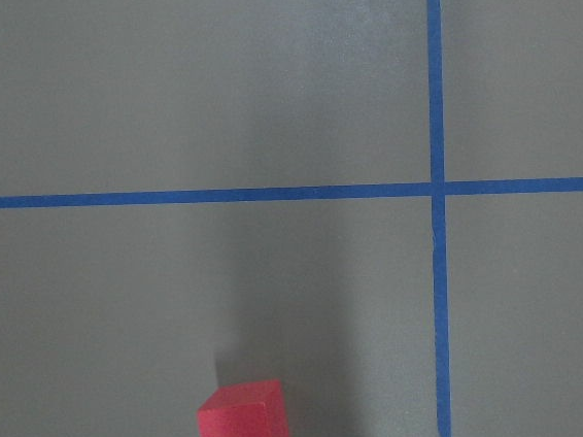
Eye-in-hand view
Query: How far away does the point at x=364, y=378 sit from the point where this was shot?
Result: About 37.1 centimetres
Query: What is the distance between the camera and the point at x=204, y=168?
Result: About 38.9 centimetres
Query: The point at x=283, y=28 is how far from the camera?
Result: About 37.8 centimetres
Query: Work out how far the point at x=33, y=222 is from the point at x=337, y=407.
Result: About 29.8 centimetres
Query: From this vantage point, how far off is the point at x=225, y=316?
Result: About 38.8 centimetres
